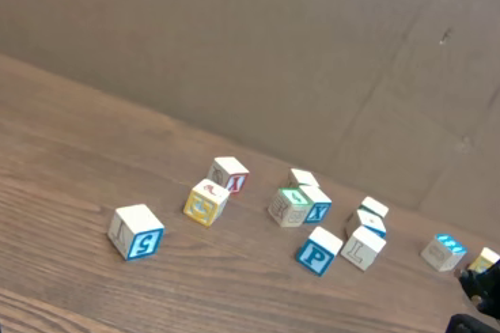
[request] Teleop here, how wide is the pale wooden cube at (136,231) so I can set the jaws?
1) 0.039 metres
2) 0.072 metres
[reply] 1
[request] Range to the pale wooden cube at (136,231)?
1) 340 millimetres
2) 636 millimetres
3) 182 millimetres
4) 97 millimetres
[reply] 1
